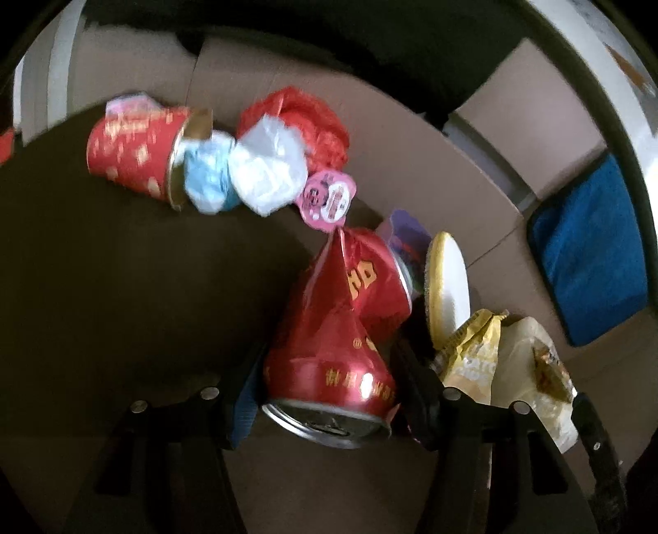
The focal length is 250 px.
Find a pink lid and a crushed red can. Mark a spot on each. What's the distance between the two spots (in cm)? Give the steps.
Pink lid: pixel (327, 199), depth ≈ 19.9 cm
Crushed red can: pixel (341, 329), depth ≈ 8.7 cm
Gap in the image plane ≈ 8.1 cm
Depth gap = 19.9 - 8.7 = 11.2 cm
Total distance = sqrt(gap in the image plane^2 + depth gap^2) = sqrt(8.1^2 + 11.2^2) = 13.8 cm
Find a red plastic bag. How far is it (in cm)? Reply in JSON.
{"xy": [313, 119], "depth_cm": 19.2}
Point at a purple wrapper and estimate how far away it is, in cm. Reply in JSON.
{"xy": [401, 238], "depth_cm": 20.6}
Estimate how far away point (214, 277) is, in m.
0.140
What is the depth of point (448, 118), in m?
0.200
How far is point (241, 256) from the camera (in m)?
0.158
